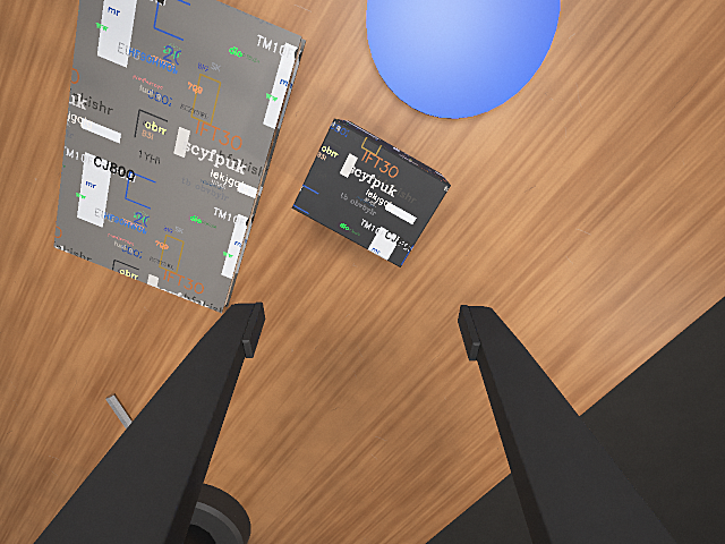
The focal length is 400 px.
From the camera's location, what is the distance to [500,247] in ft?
0.81

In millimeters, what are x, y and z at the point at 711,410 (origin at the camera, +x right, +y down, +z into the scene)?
(873, 347, 992)

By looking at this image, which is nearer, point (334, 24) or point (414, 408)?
point (334, 24)

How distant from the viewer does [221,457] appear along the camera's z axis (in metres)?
0.33

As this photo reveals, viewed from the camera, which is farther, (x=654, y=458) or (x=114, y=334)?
(x=654, y=458)

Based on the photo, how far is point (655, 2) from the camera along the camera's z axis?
19.8cm

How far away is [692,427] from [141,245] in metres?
1.31

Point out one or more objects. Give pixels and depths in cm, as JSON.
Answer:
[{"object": "coaster", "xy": [459, 50], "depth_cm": 20.9}, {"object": "book", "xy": [171, 139], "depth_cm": 23.3}, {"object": "box", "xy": [370, 192], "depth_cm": 18.7}]

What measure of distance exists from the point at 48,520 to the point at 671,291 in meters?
0.55

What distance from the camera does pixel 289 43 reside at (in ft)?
0.69

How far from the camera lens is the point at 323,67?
22.2 centimetres

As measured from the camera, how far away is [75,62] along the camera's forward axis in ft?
0.74

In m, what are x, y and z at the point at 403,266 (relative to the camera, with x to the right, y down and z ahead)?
(0.027, -0.003, 0.257)

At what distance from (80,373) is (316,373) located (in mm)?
189

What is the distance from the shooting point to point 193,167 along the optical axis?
238 millimetres

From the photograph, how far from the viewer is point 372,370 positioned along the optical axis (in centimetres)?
28.5

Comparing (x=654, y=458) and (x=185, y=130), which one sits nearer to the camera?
(x=185, y=130)

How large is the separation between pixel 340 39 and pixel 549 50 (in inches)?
4.39
